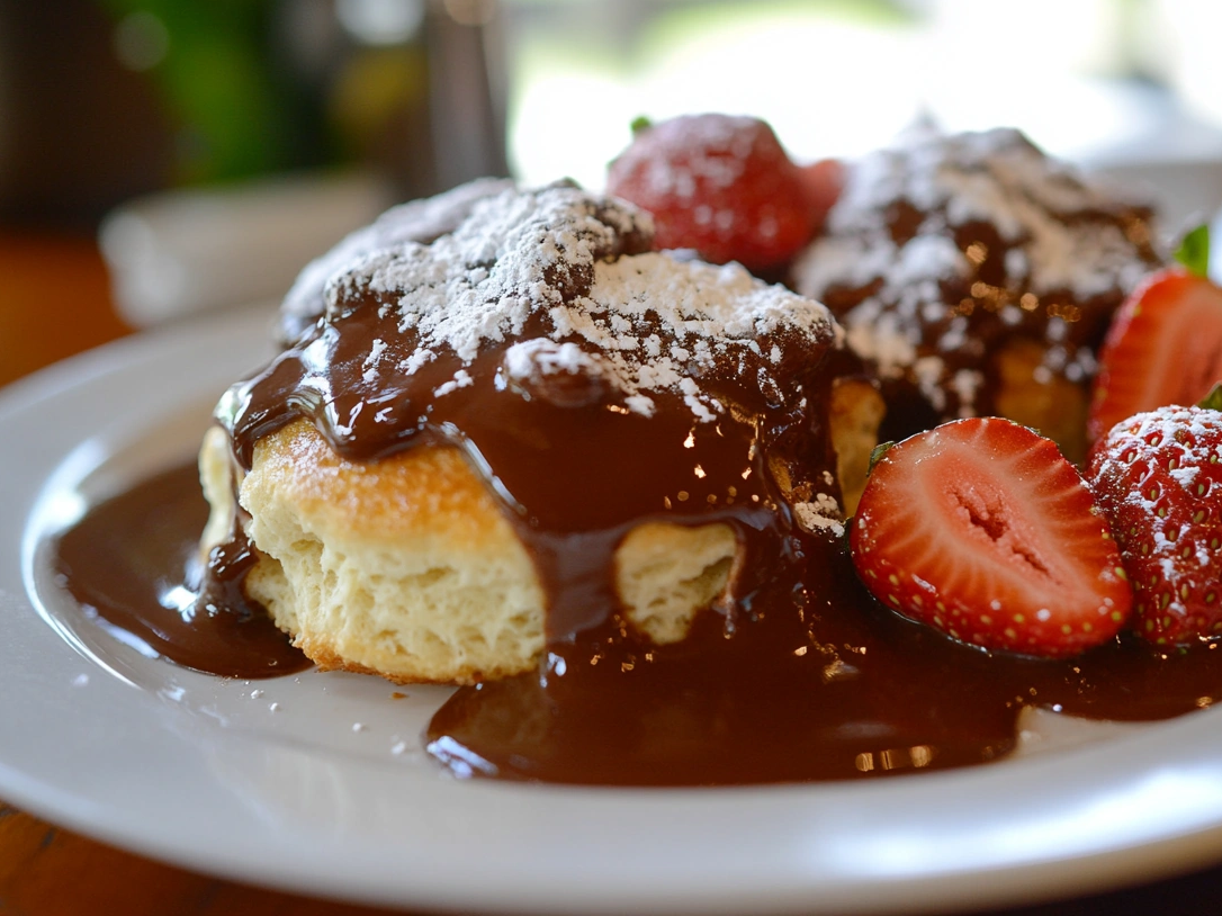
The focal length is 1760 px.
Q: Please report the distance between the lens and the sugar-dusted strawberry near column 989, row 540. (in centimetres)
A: 23.6 cm
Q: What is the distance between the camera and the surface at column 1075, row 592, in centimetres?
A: 23.0 cm
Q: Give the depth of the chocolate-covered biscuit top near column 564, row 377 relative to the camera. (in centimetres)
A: 22.9 cm
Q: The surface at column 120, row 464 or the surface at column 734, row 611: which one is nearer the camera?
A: The surface at column 734, row 611
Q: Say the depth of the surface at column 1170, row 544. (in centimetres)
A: 23.5 cm
